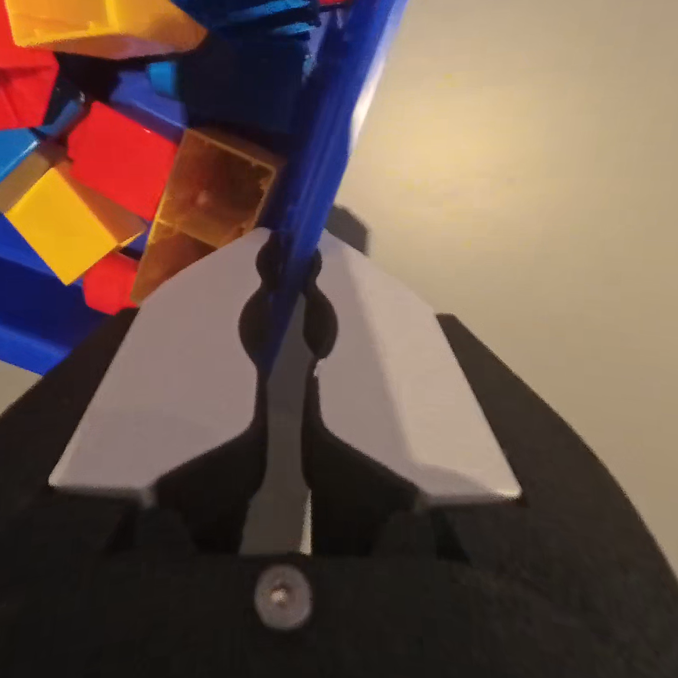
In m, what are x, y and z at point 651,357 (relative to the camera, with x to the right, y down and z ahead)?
(0.138, 0.005, 0.233)

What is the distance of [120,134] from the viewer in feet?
0.516

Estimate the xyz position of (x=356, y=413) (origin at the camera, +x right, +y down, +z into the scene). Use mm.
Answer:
(2, 11, 77)

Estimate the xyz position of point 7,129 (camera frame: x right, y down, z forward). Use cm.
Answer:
(-11.2, -7.1, 14.1)

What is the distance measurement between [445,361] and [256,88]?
0.121m

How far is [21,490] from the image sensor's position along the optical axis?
2.44 inches

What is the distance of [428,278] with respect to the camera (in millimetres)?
219

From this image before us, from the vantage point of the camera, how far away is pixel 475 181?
200 millimetres

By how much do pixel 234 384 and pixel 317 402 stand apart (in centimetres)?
1.4

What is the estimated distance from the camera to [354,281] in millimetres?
104

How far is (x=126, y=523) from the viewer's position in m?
0.062

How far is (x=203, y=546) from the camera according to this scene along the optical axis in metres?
0.261

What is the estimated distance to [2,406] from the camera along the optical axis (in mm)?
252

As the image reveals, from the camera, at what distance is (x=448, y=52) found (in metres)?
0.178
